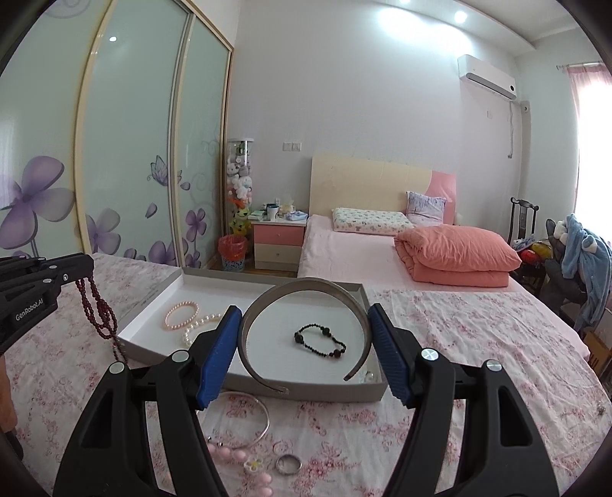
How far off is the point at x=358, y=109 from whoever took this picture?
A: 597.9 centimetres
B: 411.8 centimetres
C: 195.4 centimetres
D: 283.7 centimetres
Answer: C
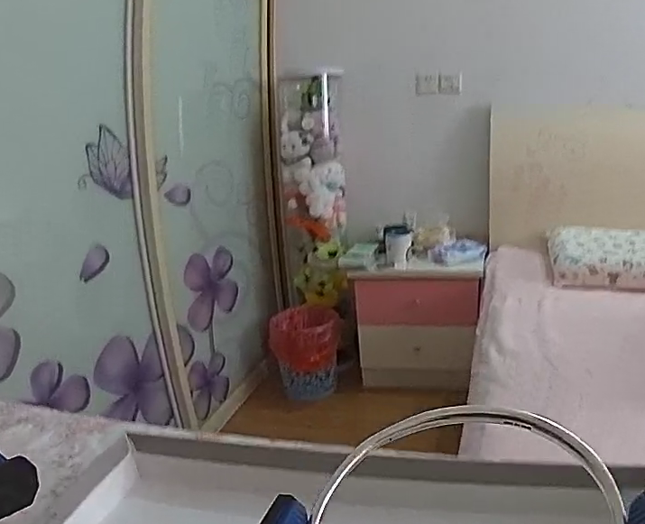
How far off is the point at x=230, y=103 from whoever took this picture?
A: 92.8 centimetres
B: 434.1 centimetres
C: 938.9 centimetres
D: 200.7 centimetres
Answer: D
